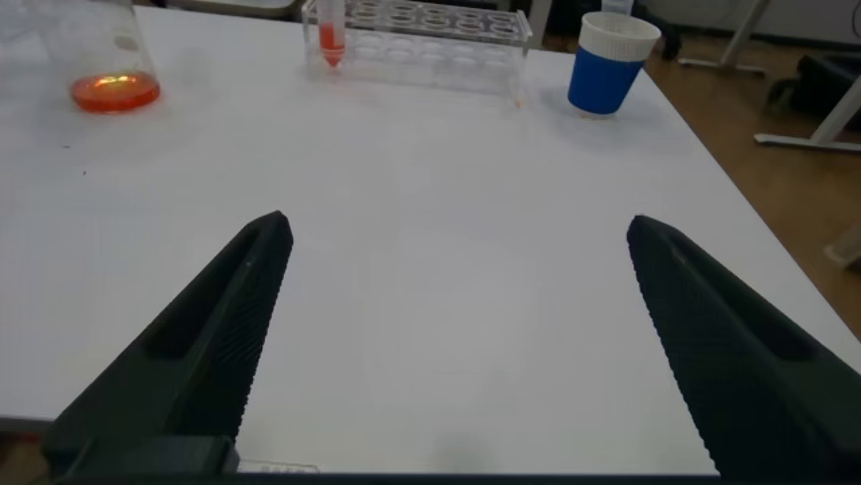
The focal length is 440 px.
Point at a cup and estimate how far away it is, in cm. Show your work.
Pixel: (620, 38)
Opposite edges: (576, 59), (638, 71)
Span in pixels = √((638 − 576)² + (71 − 59)²) = 63 px
True span ≈ 6.3 cm
Depth = focal length × true span / span in pixels = 440 × 6.3 / 63 = 44.0 cm
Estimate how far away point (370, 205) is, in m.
0.346
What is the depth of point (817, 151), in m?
2.048
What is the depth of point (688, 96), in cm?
237.8
